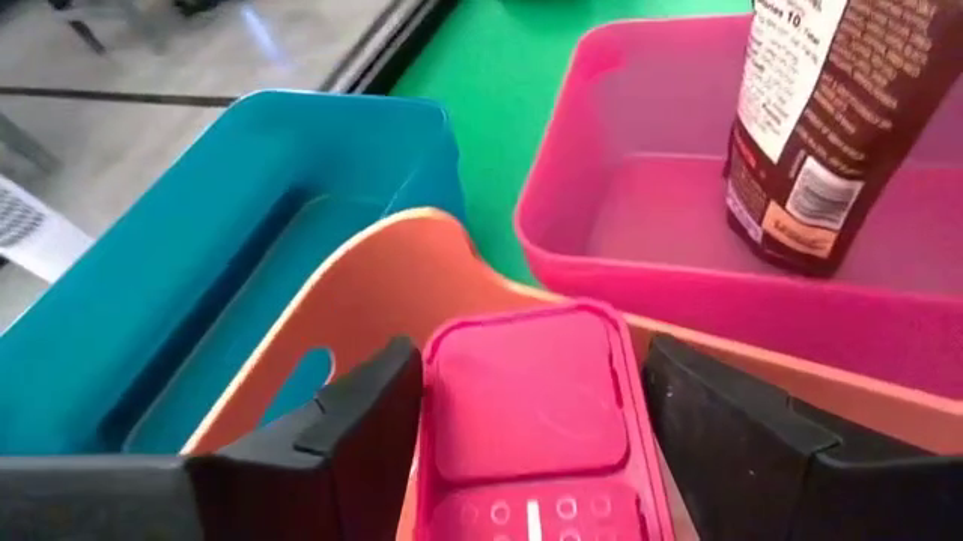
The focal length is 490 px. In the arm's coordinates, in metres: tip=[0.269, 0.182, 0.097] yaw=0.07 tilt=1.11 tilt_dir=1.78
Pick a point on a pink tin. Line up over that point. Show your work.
Pink tin: pixel (525, 414)
Going straight down, the gripper lands at: (530, 360)
Gap right in the image ~ -0.002 m
Gap up in the image ~ -0.014 m
Image right, in the arm's axes = (cos(yaw), sin(yaw)) = (cos(0.07), sin(0.07)) = (0.998, 0.070)
Image up, in the arm's axes = (-sin(yaw), cos(yaw)) = (-0.070, 0.998)
Move = gap right * image right + gap up * image up = -0.002 * (0.998, 0.070) + (-0.014) * (-0.070, 0.998) = (-0.001, -0.014) m
Goal = tip + move = (0.269, 0.182) + (-0.001, -0.014) = (0.268, 0.168) m
Distance to move = sqrt((-0.001)**2 + (-0.014)**2) = 0.014 m
Lined up to begin with (within 0.02 m)? 0.014 < 0.02, so yes
